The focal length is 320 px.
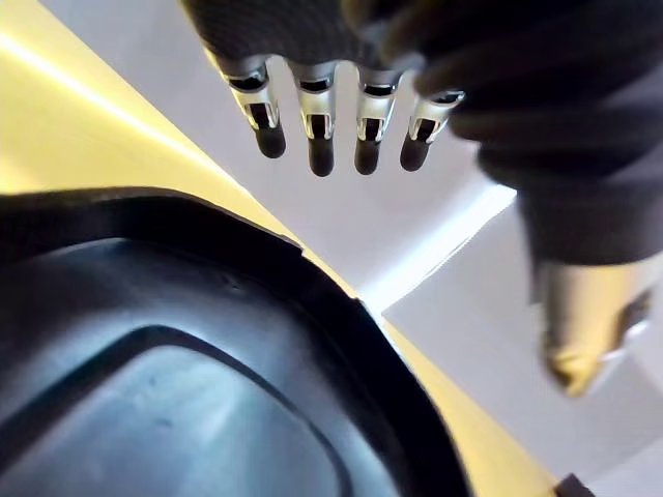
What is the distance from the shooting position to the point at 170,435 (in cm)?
8.6

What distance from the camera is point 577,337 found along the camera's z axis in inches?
3.57

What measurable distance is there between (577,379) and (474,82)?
0.237 ft

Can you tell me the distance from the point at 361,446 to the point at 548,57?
0.115 m

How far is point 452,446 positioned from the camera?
0.396 ft

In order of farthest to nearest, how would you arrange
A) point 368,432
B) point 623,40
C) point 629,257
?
1. point 368,432
2. point 629,257
3. point 623,40

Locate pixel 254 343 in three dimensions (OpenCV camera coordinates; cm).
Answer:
(-3.1, 2.8, 11.7)

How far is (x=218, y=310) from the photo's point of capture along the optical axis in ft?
0.382

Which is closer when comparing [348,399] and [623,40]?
[623,40]

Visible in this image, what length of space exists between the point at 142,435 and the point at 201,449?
0.111ft

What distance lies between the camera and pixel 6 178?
127mm

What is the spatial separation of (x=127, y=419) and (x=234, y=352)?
35 millimetres

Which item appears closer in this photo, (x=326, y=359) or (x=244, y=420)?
(x=244, y=420)

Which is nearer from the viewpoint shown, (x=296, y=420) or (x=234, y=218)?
(x=296, y=420)

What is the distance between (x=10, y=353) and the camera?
0.064 meters

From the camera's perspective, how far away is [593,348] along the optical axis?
0.231ft

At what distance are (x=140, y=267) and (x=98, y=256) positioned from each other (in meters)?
0.012

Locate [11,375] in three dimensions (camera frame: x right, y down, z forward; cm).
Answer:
(-8.7, 2.9, 8.6)

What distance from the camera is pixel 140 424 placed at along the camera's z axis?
10.0 cm

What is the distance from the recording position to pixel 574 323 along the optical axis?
74 millimetres

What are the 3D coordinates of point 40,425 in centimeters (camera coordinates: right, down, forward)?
(-7.6, 4.0, 8.2)

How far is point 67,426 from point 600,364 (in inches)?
5.20

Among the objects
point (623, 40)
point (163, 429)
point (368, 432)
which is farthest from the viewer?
point (368, 432)
